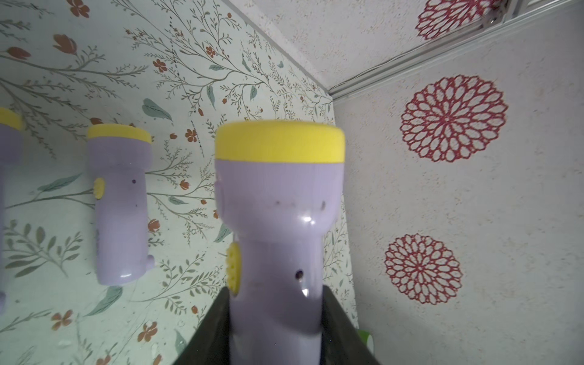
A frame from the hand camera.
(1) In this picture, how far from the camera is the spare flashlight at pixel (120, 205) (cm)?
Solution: 16.4 cm
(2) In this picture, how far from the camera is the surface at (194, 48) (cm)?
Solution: 27.9 cm
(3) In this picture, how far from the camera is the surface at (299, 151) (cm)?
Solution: 6.0 cm
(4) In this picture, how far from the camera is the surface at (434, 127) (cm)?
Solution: 55.9 cm
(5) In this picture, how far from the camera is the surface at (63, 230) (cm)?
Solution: 16.0 cm
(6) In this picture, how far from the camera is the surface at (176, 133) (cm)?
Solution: 24.2 cm
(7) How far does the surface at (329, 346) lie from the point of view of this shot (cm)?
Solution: 7.6 cm
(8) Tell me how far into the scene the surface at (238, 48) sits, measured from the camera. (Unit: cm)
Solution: 34.6 cm
